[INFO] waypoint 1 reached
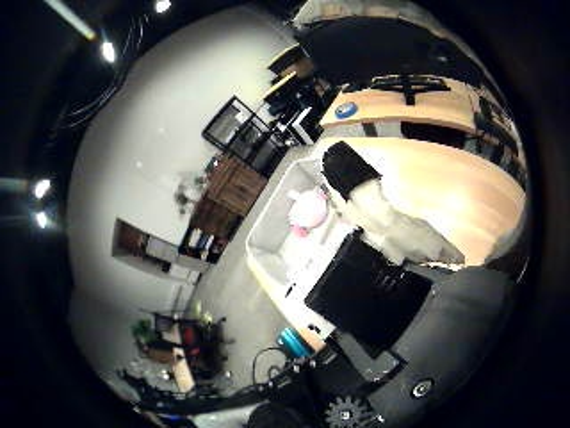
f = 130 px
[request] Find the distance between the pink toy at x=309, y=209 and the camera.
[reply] About 1.3 ft.
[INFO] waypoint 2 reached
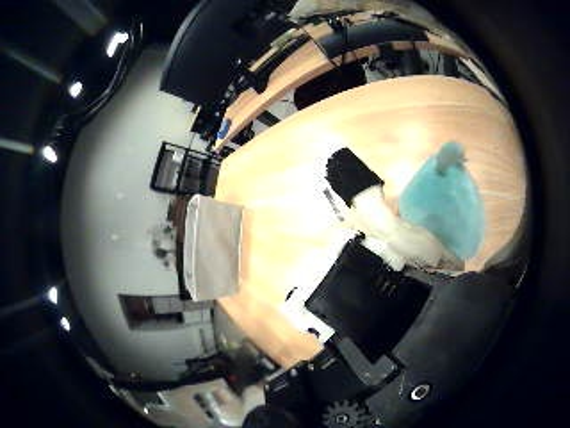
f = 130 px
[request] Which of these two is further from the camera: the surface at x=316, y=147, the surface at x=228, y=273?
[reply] The surface at x=228, y=273 lies farther out.
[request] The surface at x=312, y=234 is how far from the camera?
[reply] It's 0.9 ft away.
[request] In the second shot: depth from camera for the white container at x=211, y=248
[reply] Approximately 1.2 ft.
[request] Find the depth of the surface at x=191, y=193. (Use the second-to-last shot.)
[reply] Close to 6.7 ft.
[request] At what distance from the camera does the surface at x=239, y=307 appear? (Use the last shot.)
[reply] The camera is 1.3 ft from the surface at x=239, y=307.
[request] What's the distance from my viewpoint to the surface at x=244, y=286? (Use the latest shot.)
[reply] Somewhere near 1.3 ft.
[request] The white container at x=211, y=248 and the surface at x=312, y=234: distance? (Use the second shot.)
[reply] I'd say 1.0 ft.
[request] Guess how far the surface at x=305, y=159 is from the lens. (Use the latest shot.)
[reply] Maybe 1.0 ft.
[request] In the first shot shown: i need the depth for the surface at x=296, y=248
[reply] Maybe 1.5 ft.
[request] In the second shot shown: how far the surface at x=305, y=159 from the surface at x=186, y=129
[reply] Looks like 10.5 ft.
